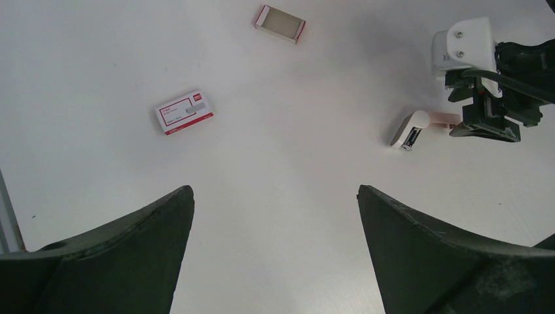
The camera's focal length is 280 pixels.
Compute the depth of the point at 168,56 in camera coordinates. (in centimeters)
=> about 40.5 cm
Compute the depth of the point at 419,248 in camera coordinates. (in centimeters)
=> about 8.6 cm
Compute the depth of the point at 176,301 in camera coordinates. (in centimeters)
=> about 34.0 cm
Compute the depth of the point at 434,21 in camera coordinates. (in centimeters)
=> about 45.2 cm
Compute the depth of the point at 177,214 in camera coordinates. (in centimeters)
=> about 12.3 cm
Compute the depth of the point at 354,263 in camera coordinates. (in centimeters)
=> about 36.5 cm
